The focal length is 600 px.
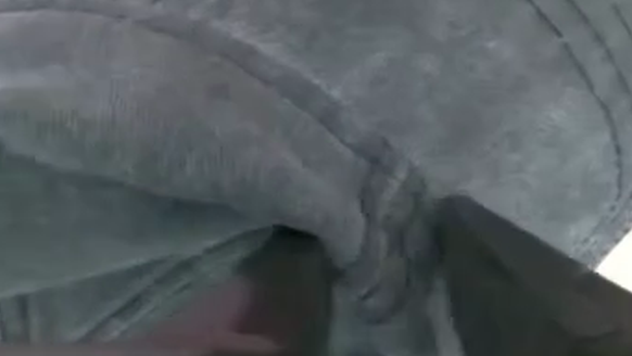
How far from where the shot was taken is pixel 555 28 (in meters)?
0.112

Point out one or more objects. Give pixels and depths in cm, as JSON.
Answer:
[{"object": "dark grey hat", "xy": [293, 62], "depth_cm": 10.5}]

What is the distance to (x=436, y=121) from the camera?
114 mm

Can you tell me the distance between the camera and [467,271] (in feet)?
0.294

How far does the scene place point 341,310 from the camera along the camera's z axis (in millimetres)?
104

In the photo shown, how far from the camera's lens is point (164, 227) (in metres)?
0.107

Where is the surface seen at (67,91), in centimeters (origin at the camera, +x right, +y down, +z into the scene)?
(-4.0, -1.4, 9.6)

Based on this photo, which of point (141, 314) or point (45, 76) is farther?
point (141, 314)

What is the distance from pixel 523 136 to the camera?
0.392 ft

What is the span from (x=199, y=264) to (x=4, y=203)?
36mm

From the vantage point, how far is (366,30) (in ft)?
0.350

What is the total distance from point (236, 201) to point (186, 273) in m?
0.028

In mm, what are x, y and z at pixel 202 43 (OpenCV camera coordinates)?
(-19, -22, 99)

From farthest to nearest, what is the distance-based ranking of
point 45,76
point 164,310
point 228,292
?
point 164,310 → point 45,76 → point 228,292

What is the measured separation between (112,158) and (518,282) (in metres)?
0.064

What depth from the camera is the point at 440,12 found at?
0.353ft

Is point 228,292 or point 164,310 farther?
point 164,310

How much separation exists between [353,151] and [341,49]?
0.021 m
